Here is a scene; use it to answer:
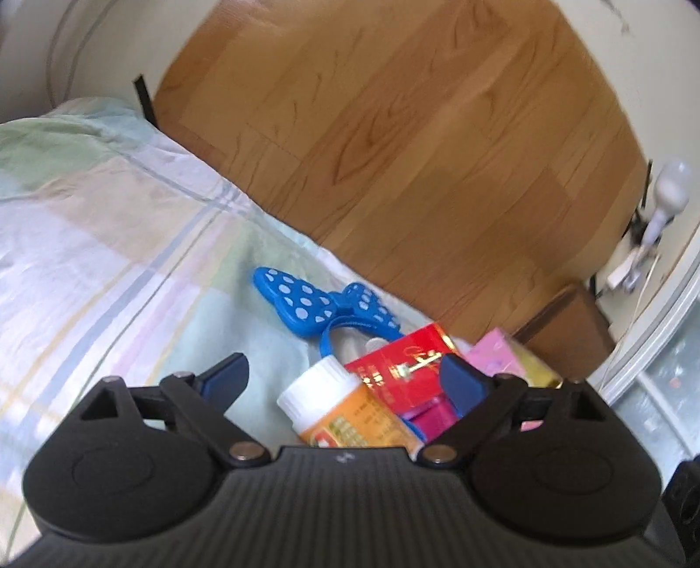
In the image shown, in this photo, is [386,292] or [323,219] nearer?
[323,219]

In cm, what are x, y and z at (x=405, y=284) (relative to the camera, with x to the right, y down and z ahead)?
(9.7, 0.4, 49.1)

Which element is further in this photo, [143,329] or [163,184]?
[163,184]

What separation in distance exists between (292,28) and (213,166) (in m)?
0.207

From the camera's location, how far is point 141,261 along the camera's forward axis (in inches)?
7.68

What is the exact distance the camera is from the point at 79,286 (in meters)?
0.143

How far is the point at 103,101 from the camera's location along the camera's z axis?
0.307 metres

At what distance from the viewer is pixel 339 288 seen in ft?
1.203

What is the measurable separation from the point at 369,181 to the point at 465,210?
0.467ft

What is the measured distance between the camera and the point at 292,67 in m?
0.330

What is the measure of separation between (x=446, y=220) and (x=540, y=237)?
17.5 centimetres

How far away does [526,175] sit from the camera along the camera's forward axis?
15.82 inches

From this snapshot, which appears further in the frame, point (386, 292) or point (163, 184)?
point (386, 292)

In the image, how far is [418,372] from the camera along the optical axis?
0.719ft

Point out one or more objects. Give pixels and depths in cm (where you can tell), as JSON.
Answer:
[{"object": "pale checked bedsheet", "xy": [110, 245], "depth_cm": 18.3}, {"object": "blue polka-dot bow headband", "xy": [324, 306], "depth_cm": 26.9}, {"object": "bottle", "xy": [346, 411]}]

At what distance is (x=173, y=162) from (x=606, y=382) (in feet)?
3.343

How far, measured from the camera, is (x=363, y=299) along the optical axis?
1.063ft

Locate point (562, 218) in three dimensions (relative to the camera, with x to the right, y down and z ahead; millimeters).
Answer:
(361, -104, 438)
